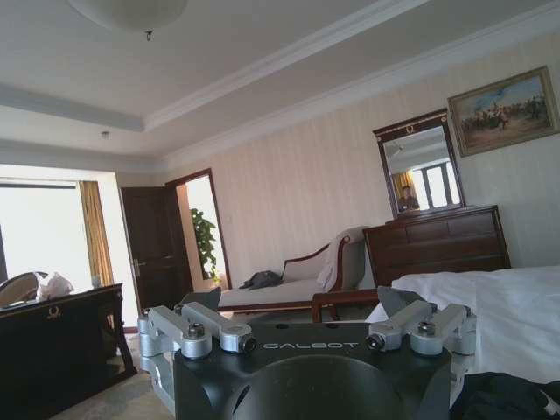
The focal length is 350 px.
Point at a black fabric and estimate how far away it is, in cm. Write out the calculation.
Position in the image: (263, 279)
Edge pixels: (244, 283), (279, 276)
Size in pixels = √((279 - 244)² + (283 - 276)²) = 36 px
Actual size ≈ 45.1 cm
Distance from the camera = focal length × actual size / size in pixels = 350 × 45.1 / 36 = 438.5 cm
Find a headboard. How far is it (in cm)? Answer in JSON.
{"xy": [461, 240], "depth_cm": 295.3}
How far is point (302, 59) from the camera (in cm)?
306.4
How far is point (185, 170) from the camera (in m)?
5.094
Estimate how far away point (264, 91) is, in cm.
358.8
